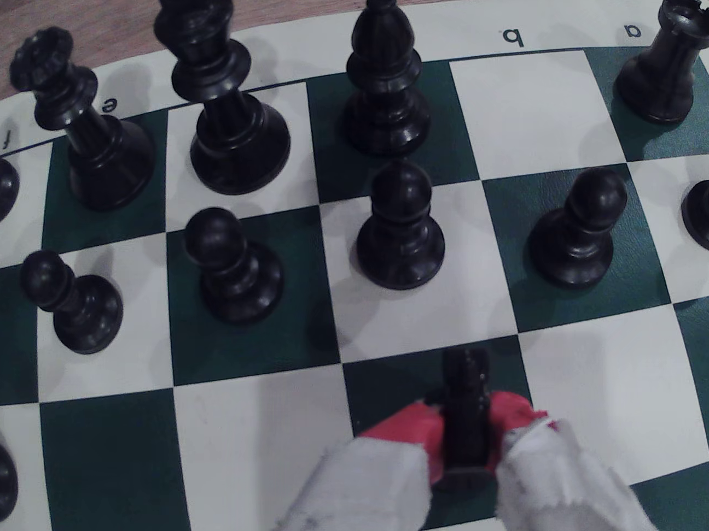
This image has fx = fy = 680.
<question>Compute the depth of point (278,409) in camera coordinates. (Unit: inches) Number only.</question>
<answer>5.4</answer>
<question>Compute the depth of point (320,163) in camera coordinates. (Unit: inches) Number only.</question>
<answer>6.3</answer>
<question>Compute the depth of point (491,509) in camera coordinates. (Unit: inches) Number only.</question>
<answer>5.0</answer>
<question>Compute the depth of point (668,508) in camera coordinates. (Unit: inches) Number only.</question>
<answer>4.8</answer>
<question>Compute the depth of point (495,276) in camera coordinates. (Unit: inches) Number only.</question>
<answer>5.7</answer>
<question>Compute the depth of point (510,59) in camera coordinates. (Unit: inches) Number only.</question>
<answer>6.7</answer>
